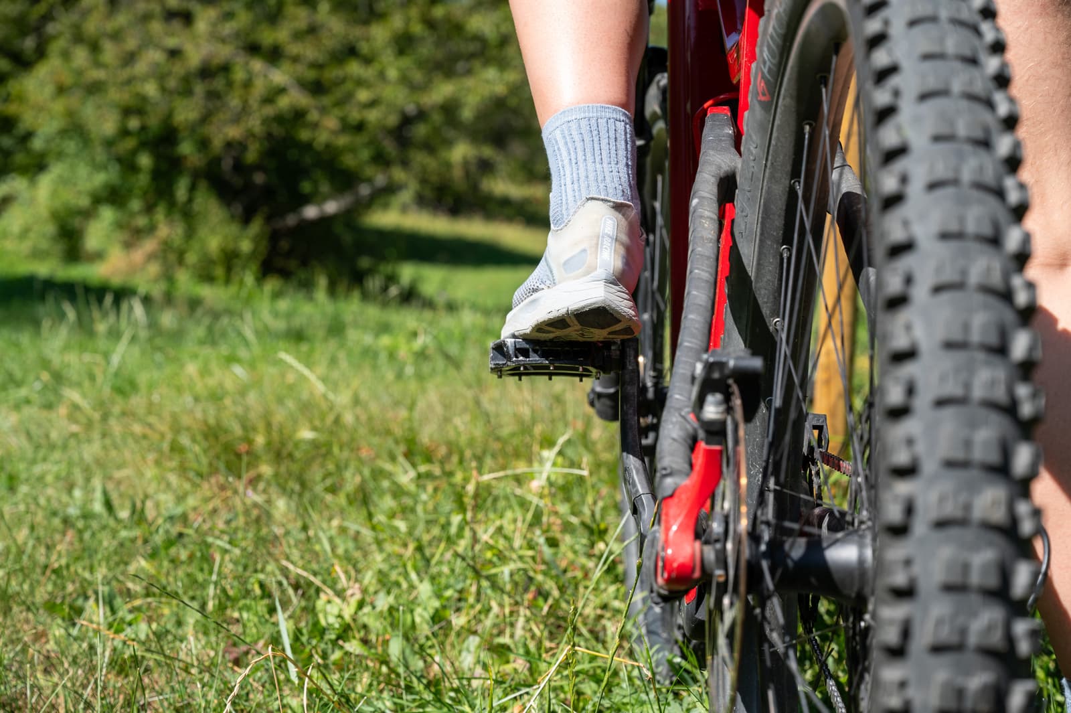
Seen from the camera, the shoe sole lies at a depth of 1121 millimeters.
The camera is separated from the white sneaker by 1124 millimeters.
The light blue ribbed sock is at a depth of 1157 millimeters.
From the viewpoint of this photo, pixel (922,374) is 801 millimeters away.
The flat platform pedal lies at roughly 1214 millimeters from the camera.
Comparing how far pixel (1004,247) and pixel (1050,75) are from the camera, the farther is pixel (1050,75).
From the viewpoint of this photo, pixel (930,464) is 794 millimeters away.
